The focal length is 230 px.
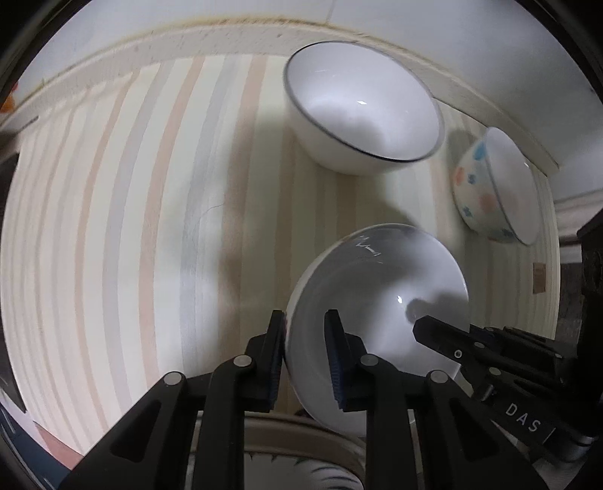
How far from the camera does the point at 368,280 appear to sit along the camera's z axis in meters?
0.136

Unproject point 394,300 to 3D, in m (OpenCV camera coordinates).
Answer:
(0.059, 0.030, 0.140)

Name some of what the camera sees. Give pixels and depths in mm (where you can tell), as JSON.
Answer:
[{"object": "dark-striped round plate", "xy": [302, 464]}, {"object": "striped desk", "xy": [132, 226], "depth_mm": 149}]

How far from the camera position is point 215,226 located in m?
0.161

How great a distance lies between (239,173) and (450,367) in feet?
0.672

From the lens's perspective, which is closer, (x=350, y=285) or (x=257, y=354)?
(x=257, y=354)

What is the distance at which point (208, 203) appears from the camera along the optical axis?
0.161 meters

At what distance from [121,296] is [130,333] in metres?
0.031

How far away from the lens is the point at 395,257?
0.130 metres

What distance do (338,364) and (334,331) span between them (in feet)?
0.066

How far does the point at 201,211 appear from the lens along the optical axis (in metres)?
0.160

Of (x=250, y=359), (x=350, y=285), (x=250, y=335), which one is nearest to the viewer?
(x=250, y=359)

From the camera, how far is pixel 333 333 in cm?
9.2

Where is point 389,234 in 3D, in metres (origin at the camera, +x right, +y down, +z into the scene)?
(0.048, -0.011, 0.121)

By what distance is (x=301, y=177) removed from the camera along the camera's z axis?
17.5cm

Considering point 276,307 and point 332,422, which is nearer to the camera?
point 332,422

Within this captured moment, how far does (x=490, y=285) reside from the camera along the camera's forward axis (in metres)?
0.205
